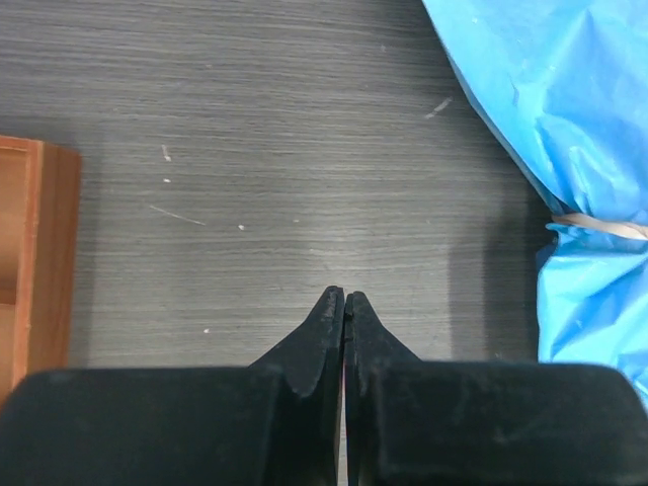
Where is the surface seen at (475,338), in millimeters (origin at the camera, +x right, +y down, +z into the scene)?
(111, 70, 312)

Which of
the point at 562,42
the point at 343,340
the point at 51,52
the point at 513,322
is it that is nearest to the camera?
the point at 343,340

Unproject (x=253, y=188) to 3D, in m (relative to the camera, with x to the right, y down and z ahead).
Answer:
(-0.046, -0.036, 0.293)

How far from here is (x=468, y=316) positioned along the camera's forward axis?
1.019ft

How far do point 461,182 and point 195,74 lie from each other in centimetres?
19.2

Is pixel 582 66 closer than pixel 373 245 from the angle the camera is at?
Yes

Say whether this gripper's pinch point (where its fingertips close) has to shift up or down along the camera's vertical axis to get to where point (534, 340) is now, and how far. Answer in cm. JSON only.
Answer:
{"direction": "down", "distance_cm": 5.4}

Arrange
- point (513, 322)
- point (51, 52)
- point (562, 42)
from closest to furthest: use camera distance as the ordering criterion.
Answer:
1. point (562, 42)
2. point (51, 52)
3. point (513, 322)

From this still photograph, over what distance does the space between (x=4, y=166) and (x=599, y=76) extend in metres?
0.35

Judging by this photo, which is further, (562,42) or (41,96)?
(41,96)

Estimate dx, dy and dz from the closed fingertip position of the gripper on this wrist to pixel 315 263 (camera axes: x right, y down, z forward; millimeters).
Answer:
(-12, -5, 150)

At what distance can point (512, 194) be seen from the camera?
30.8 centimetres

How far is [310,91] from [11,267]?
218mm

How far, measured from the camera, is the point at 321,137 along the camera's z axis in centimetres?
29.5

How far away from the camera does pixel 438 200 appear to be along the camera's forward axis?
30.4 cm

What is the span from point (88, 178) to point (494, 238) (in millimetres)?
275

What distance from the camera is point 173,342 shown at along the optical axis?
29.4cm

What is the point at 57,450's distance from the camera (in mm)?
31

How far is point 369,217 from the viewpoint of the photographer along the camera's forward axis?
0.30 metres

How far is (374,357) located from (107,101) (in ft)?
0.89

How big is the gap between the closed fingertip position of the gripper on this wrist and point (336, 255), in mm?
152

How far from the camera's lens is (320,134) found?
0.29m

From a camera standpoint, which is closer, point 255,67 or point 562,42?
point 562,42

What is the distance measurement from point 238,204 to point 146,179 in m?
0.06

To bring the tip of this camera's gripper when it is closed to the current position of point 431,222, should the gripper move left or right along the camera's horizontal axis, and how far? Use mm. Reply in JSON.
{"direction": "right", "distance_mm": 70}

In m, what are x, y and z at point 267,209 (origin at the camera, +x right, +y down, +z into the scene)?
(-0.037, -0.023, 0.295)

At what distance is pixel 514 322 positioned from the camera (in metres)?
0.31
